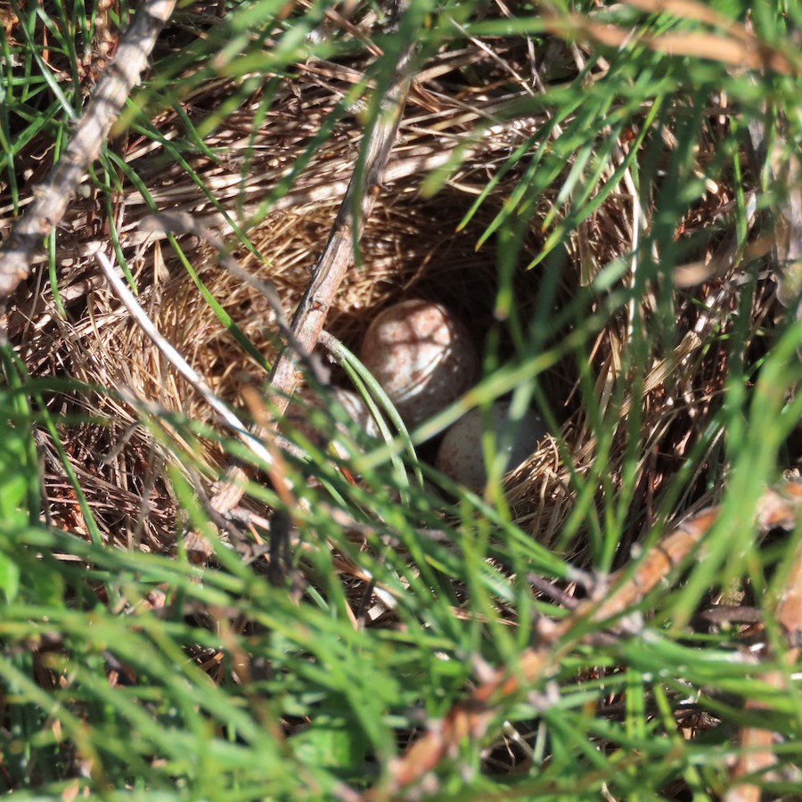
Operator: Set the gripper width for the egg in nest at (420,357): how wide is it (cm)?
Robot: 1.7 centimeters
